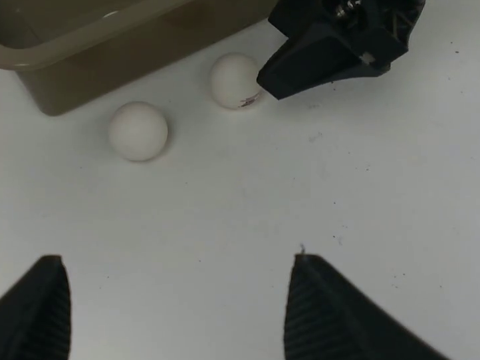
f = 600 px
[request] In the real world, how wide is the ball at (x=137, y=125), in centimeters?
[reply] 3.9 centimeters.
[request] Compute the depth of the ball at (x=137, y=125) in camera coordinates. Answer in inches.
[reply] 15.1 inches.
